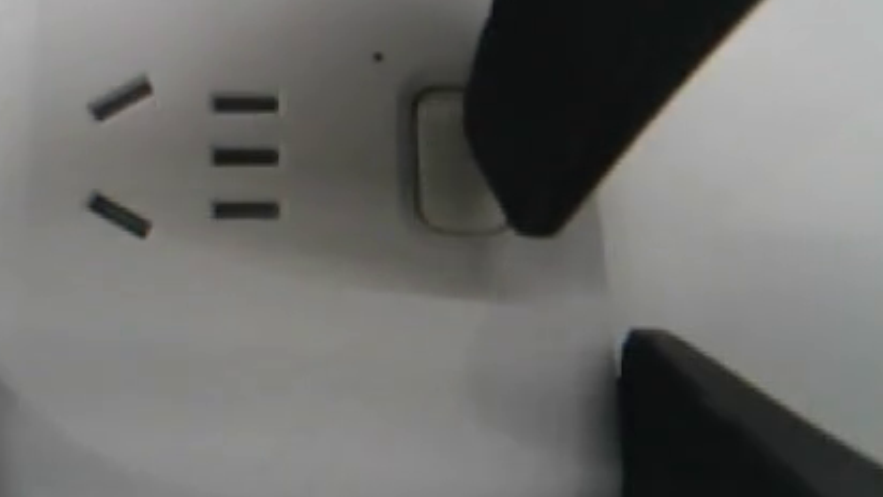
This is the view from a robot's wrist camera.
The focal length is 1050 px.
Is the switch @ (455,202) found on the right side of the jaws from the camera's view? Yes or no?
yes
